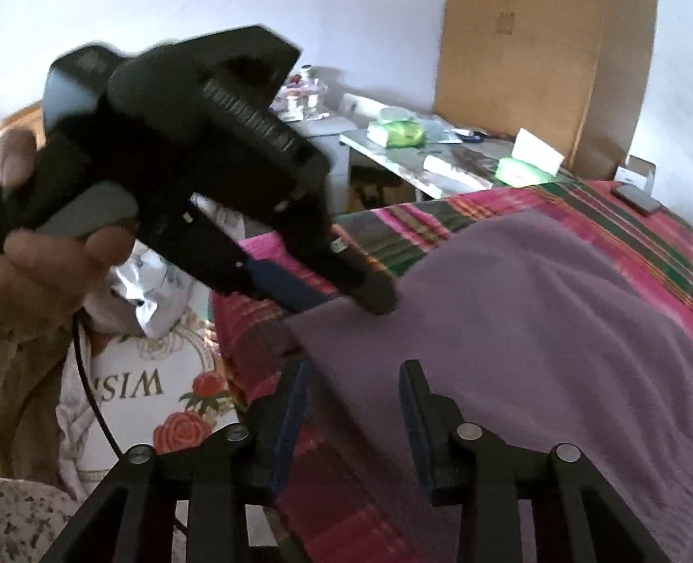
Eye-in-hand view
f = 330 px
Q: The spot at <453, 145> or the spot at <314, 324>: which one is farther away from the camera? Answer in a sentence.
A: Of the spot at <453, 145> and the spot at <314, 324>, the camera is farther from the spot at <453, 145>.
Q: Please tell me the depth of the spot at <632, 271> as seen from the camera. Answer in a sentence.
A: Looking through the camera, the spot at <632, 271> is about 0.235 m away.
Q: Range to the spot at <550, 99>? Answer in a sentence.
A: The spot at <550, 99> sits 0.864 m from the camera.
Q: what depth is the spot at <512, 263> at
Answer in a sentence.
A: The depth at the spot at <512, 263> is 0.187 m.
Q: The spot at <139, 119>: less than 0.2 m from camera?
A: Yes.
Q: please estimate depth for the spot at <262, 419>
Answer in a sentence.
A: The spot at <262, 419> appears at a camera distance of 0.084 m.
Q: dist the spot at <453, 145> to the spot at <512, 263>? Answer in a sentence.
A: A straight line from the spot at <453, 145> to the spot at <512, 263> would be 0.788 m long.
